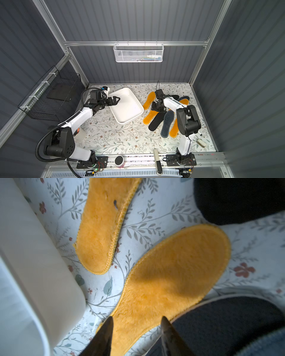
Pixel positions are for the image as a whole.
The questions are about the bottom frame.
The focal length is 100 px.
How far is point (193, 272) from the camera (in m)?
0.104
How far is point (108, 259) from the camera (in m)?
0.130
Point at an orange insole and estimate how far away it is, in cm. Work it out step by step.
Pixel: (169, 270)
Opposite edges: (141, 257), (180, 312)
Size in pixels = √((180 - 141)² + (312 - 257)²) = 67 px
Physical size ≈ 7.7 cm
Distance from the camera = focal length × physical size / size in pixels = 100 × 7.7 / 67 = 11.5 cm
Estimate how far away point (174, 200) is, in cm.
10.0
